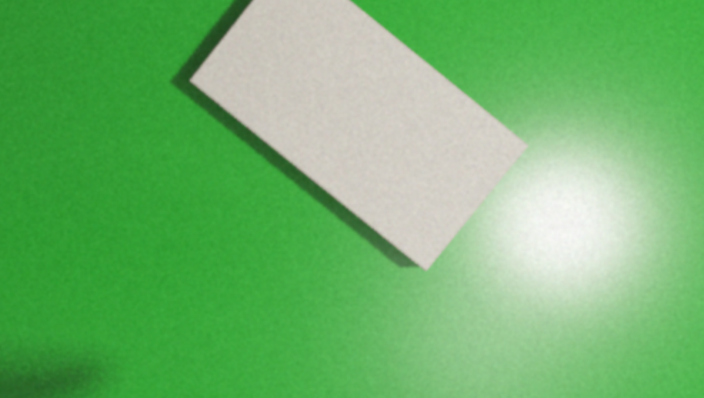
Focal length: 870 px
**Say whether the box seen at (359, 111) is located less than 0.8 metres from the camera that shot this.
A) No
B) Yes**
B)

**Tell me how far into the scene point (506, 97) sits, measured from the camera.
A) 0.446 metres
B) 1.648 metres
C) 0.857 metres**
A)

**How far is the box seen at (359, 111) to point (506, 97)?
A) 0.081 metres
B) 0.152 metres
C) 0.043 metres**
A)

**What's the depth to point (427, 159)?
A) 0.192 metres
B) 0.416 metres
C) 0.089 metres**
B)

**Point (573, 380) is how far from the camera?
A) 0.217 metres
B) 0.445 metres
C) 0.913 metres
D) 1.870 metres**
B)

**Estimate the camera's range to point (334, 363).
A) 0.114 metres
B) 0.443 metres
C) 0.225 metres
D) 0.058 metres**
B)

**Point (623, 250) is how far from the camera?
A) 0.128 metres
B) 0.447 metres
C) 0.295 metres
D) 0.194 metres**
B)

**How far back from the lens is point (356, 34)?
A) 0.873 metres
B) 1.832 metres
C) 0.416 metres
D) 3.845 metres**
C)

